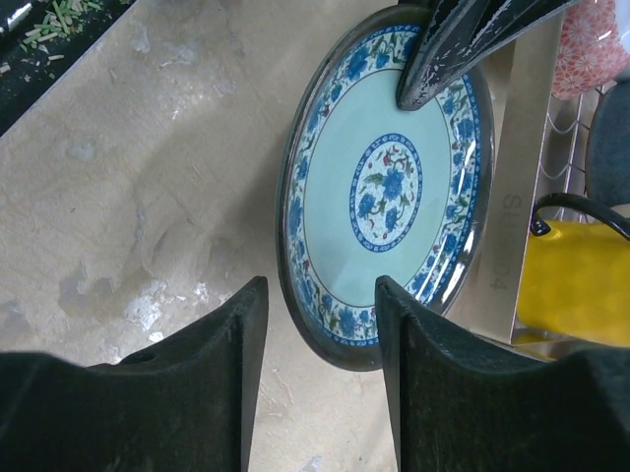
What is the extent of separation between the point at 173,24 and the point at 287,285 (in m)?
0.146

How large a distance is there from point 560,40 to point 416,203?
0.178m

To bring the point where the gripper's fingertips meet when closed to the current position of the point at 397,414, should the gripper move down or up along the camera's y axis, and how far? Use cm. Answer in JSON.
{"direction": "down", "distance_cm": 3.4}

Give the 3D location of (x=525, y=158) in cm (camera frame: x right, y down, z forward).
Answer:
(13.4, -5.4, 25.2)

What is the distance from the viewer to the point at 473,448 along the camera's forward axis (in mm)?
60

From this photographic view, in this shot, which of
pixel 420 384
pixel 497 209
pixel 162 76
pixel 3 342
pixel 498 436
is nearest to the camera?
pixel 498 436

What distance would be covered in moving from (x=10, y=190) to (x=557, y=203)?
30.5 cm

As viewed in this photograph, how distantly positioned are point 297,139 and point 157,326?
0.431ft

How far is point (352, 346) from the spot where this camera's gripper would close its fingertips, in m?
0.036

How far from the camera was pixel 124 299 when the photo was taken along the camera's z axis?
184 mm

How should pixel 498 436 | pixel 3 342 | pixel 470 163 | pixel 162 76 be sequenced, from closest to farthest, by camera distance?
pixel 498 436
pixel 3 342
pixel 162 76
pixel 470 163

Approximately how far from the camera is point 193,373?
0.069m

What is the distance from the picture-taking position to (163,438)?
0.060m

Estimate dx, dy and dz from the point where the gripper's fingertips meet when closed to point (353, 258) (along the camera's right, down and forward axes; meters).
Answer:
(0.015, -0.009, 0.018)

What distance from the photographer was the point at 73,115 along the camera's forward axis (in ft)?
0.540

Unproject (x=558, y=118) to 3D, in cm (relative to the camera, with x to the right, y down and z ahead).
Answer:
(19.9, -10.3, 32.0)

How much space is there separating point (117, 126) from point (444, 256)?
17.8 centimetres

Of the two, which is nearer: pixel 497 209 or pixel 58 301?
pixel 58 301

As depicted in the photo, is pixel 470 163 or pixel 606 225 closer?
pixel 470 163

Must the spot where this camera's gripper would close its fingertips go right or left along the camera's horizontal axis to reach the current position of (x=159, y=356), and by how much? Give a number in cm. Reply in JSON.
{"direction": "left", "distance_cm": 3.2}

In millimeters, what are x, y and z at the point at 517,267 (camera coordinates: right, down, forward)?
(127, 17, 248)

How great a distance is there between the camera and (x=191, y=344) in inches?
3.37

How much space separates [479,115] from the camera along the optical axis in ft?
0.640

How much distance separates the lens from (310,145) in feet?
0.438

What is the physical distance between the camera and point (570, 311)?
262 millimetres

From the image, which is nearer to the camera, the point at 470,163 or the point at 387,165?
the point at 387,165

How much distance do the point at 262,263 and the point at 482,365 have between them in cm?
17.1
